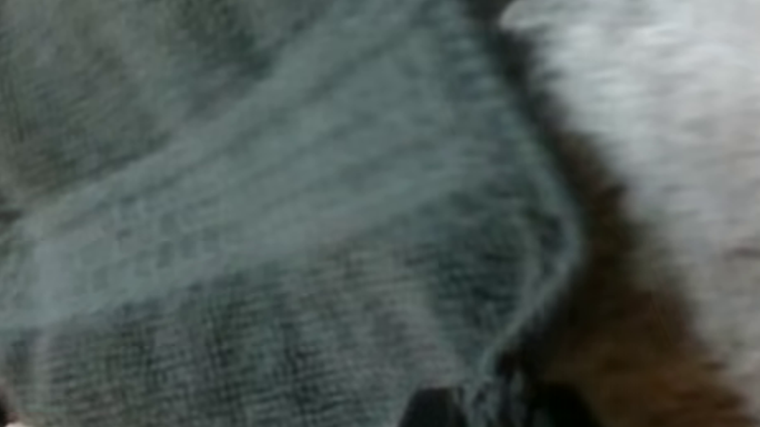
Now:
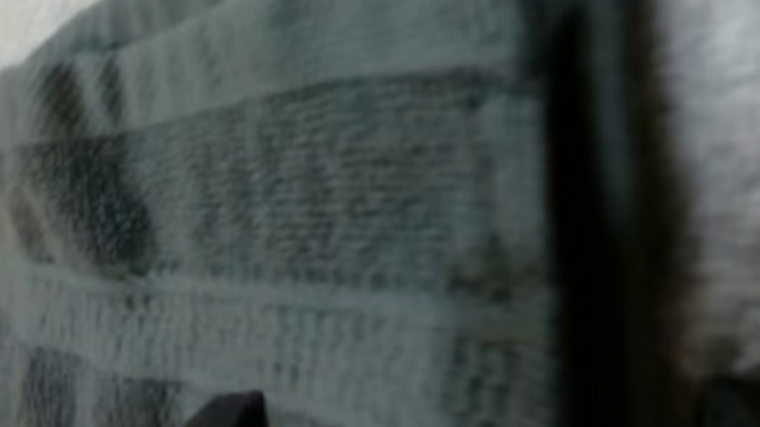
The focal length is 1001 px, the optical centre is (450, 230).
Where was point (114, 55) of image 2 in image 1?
out of view
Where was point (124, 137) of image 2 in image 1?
out of view
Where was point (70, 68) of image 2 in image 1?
out of view
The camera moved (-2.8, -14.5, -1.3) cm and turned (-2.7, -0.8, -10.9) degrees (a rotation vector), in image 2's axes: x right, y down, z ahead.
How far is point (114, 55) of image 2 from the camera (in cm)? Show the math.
In image 1: out of view, so can't triangulate
Estimated depth ≈ 18.8 cm
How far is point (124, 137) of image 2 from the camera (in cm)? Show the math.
In image 1: out of view, so can't triangulate
Estimated depth ≈ 19.0 cm
